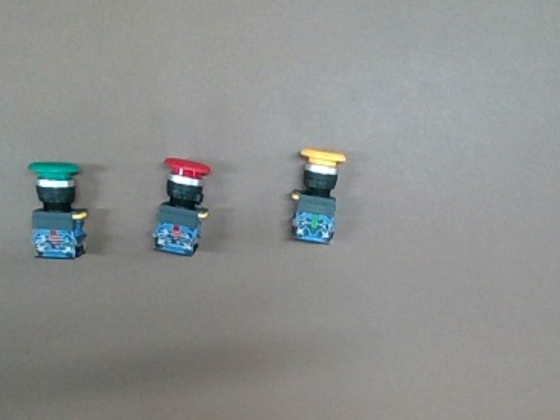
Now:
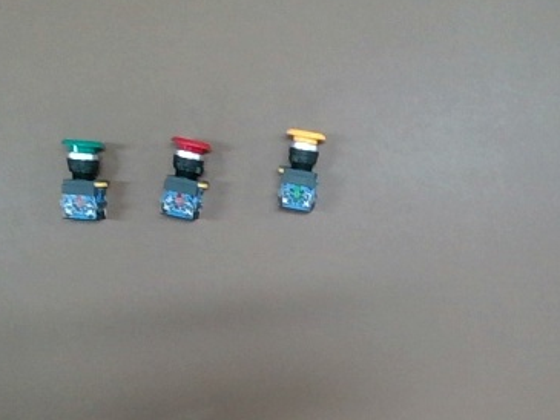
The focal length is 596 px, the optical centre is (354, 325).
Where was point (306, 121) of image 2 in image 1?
[321, 137]
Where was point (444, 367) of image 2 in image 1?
[472, 404]
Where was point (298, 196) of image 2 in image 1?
[315, 227]
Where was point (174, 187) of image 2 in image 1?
[169, 219]
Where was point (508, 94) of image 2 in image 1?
[547, 106]
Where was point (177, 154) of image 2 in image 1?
[171, 179]
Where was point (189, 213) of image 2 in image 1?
[188, 248]
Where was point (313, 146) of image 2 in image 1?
[332, 169]
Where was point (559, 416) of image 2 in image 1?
out of view
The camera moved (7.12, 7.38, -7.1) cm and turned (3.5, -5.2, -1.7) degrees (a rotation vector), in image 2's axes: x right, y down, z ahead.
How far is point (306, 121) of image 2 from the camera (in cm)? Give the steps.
Same point in image 1: (321, 137)
Lens distortion: small
Without the rotation = (321, 137) rotated by (-3.5, 5.2, 1.7) degrees = (380, 176)
Shift in x = 380 - 306 = 74 px
Pixels from centre = 380 - 354 = 26 px
Depth = (focal length × move right - pixels from centre × move ahead) / shift = (596 × 7.12 - 26 × (-7.1)) / 74 = (4243.52 - (-184.6)) / 74 = 4428.12 / 74 = 59.8 cm
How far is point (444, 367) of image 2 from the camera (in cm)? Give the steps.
Same point in image 1: (472, 404)
Lens distortion: small
Without the rotation = (472, 404) rotated by (-3.5, 5.2, 1.7) degrees = (528, 448)
Shift in x = 528 - 444 = 84 px
Pixels from centre = 528 - 354 = 174 px
Depth = (focal length × move right - pixels from centre × move ahead) / shift = (596 × 7.12 - 174 × (-7.1)) / 84 = (4243.52 - (-1235.4)) / 84 = 5478.92 / 84 = 65.2 cm
